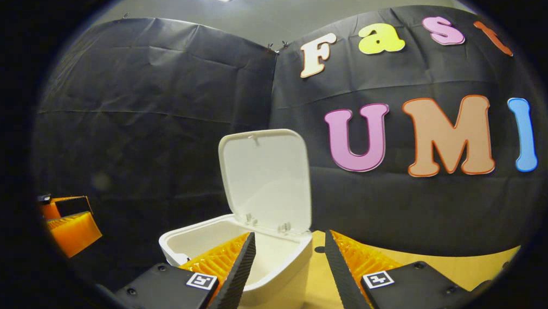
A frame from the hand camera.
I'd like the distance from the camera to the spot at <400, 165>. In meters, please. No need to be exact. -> About 0.53 m from the camera.
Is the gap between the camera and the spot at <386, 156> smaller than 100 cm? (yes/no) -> Yes
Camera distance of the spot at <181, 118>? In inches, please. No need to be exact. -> Around 33 in.
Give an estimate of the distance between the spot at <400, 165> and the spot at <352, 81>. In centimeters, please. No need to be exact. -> Straight line: 49 cm.
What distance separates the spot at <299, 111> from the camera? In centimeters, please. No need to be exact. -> Close to 101 cm.
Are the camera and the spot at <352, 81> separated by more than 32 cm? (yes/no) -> Yes
